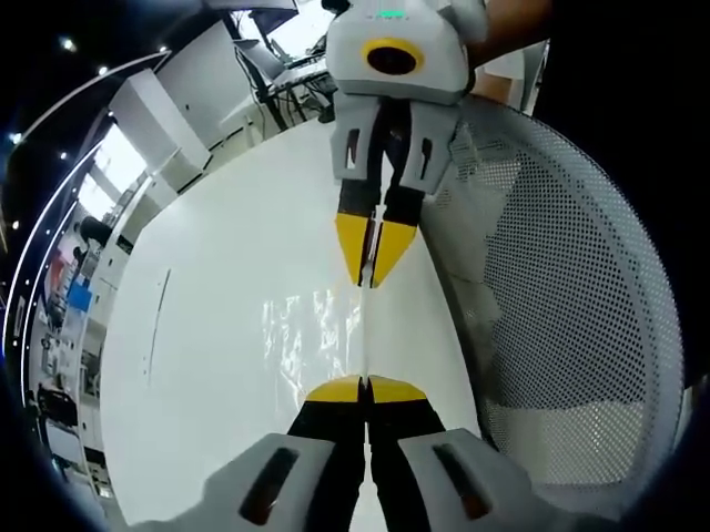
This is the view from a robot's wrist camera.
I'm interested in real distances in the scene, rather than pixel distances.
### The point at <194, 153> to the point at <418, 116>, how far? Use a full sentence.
The distance separating the point at <194, 153> and the point at <418, 116> is roughly 4.154 m.

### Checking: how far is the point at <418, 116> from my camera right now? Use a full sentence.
The photo places the point at <418, 116> at a depth of 0.120 m.

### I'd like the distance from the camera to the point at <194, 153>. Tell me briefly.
The point at <194, 153> is at a depth of 2.732 m.

